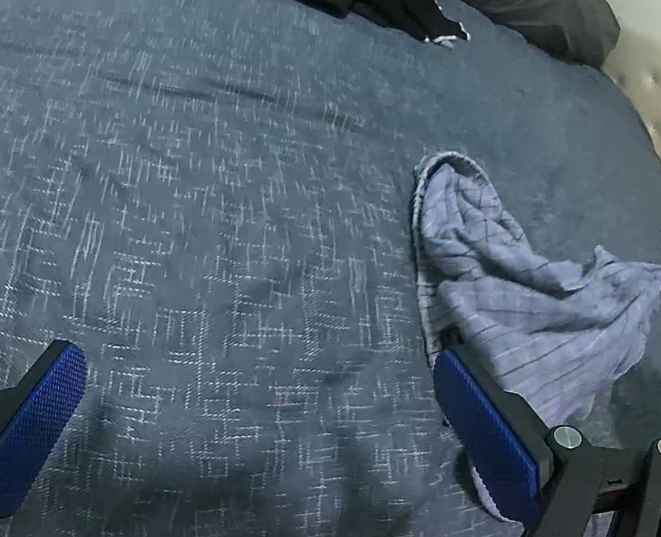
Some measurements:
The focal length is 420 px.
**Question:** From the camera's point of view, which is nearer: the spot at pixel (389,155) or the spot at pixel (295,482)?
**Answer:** the spot at pixel (295,482)

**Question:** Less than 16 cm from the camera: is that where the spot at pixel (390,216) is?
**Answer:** no

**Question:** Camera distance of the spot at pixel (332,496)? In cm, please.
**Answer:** 17 cm

